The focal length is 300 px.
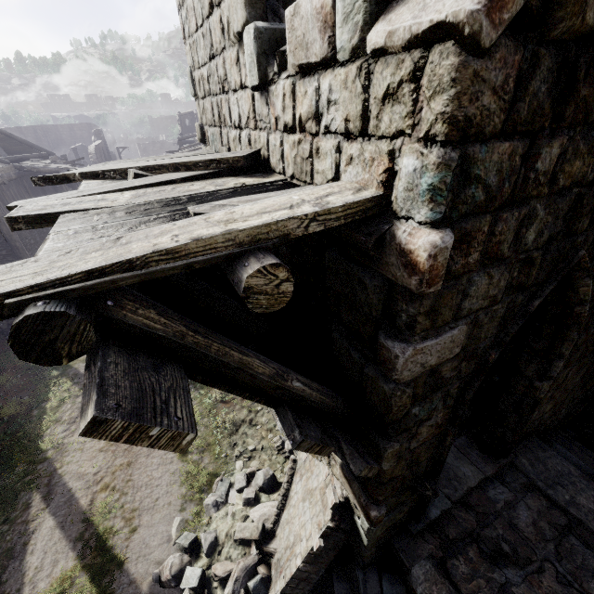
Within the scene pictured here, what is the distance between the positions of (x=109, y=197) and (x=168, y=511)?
19.8 feet

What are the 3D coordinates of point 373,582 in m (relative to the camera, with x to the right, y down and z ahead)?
(1.10, 4.08, 4.25)

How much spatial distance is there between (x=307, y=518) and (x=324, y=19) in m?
5.82

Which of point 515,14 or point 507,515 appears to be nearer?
point 515,14

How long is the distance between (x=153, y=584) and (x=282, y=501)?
2.38 metres

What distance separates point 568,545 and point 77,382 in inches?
472

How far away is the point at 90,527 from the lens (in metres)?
5.73

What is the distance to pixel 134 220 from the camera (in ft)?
7.06

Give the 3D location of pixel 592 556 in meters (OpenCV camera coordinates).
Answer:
(4.09, 3.59, 4.11)

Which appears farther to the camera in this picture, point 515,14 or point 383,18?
point 383,18

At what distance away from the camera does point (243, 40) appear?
9.52 feet

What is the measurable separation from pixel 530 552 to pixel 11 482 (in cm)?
1013

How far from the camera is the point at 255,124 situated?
11.3 ft

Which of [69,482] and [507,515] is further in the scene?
[69,482]

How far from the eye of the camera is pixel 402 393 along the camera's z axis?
238cm

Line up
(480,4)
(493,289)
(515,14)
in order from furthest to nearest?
(493,289) → (515,14) → (480,4)

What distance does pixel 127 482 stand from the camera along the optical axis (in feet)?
21.1

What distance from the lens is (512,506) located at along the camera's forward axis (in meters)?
4.66

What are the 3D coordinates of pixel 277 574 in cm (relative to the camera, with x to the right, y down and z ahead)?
(-30, 430, 461)

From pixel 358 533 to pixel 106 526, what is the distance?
491cm

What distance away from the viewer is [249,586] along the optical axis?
457 centimetres

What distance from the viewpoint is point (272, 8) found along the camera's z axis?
119 inches

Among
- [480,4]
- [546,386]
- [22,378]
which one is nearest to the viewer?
[480,4]
